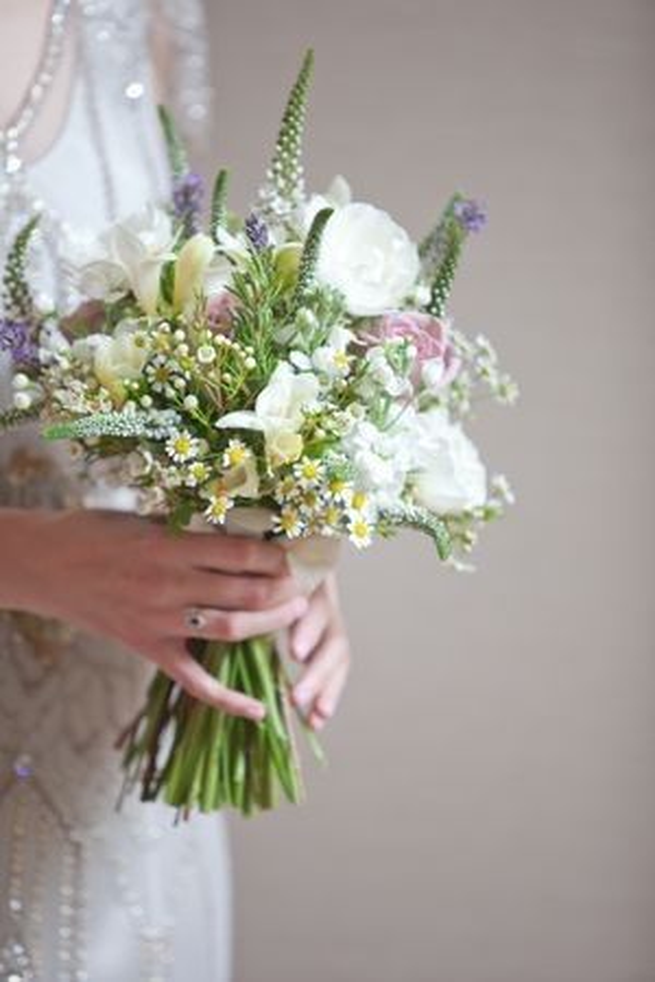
depth of the bundled stem
(in centimeters)

105.3 cm

Depth of the white flower seen at (367, 258) from the viewer, in centimeters?

96.2 cm

What's the camera depth reading for the greenery sprig seen at (289, 151), in centimeters?

99.1 cm

Pick the farther one: the purple lavender sprig seen at (188, 201) or the surface at (503, 291).

the surface at (503, 291)

Based on this photo, what's the distance between the greenery sprig seen at (289, 151) and the purple lavender sprig seen at (188, 201), in centimeters?

7.4 cm

